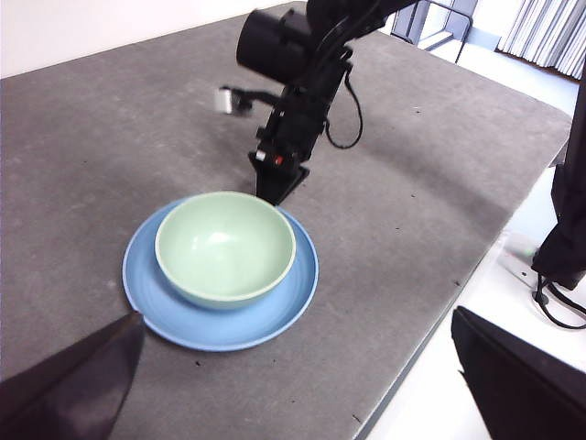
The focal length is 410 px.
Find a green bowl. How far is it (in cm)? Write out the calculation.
Location: (224, 245)
Edge pixels: (175, 287), (273, 208)
Size in the image = sqrt((273 - 175)**2 + (287 - 208)**2) = 126 px
True size ~ 14.1 cm
Distance from the camera = focal length * true size / size in the image = 410 * 14.1 / 126 = 45.9 cm
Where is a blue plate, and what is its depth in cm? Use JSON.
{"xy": [189, 325], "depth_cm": 42.5}
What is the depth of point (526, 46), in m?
3.052
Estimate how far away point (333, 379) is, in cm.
41.1
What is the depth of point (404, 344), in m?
0.450
